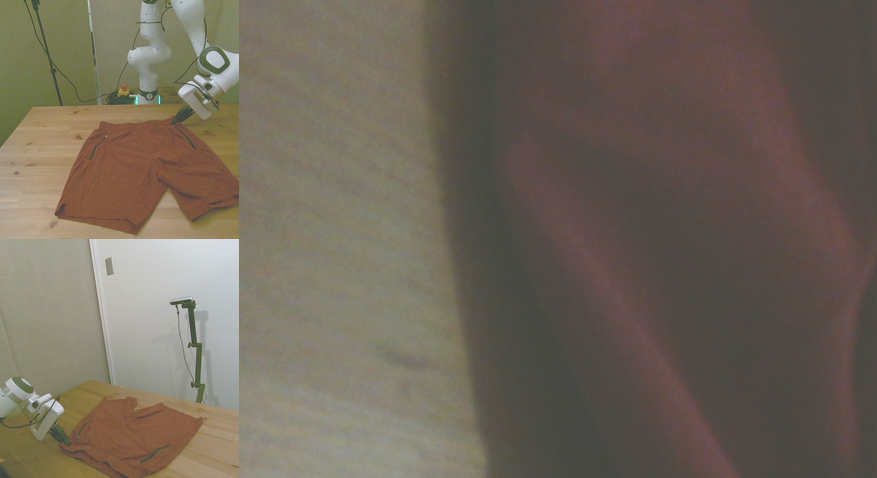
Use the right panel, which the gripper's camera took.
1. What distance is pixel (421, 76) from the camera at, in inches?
5
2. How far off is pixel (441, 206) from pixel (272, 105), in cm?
2
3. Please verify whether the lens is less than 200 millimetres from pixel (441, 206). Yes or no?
Yes
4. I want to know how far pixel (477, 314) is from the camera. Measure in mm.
123
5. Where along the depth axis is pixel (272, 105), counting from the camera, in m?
0.10
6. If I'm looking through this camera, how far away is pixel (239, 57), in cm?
10
